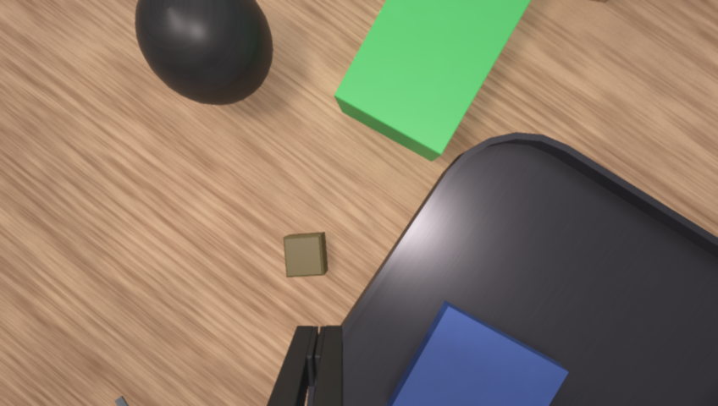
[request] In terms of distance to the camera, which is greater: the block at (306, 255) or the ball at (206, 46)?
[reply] block
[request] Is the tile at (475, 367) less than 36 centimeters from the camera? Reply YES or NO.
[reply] YES.
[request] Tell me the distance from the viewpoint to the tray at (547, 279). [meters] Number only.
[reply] 0.161
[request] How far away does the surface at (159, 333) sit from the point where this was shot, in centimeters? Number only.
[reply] 18.2
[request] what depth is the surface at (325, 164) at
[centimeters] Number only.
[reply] 17.2
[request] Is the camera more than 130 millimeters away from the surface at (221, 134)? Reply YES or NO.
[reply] YES.
